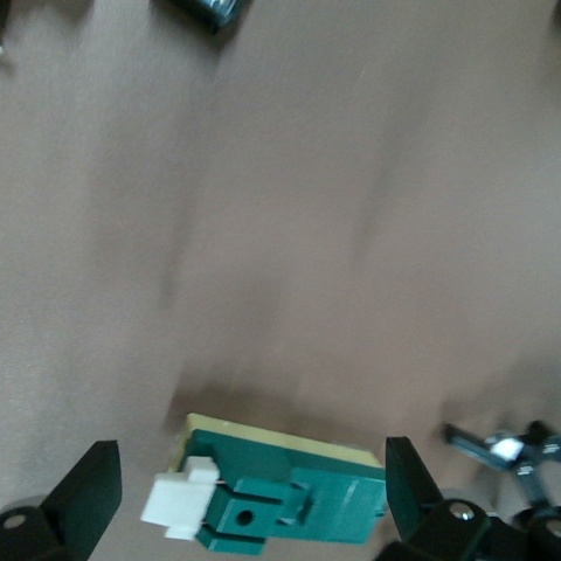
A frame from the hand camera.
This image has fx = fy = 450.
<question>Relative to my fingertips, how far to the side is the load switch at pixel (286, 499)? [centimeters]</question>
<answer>right: 1.3 centimeters</answer>
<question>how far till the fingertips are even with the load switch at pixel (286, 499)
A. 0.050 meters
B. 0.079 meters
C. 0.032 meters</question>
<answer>A.</answer>
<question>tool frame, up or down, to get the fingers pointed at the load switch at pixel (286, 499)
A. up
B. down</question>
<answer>B.</answer>
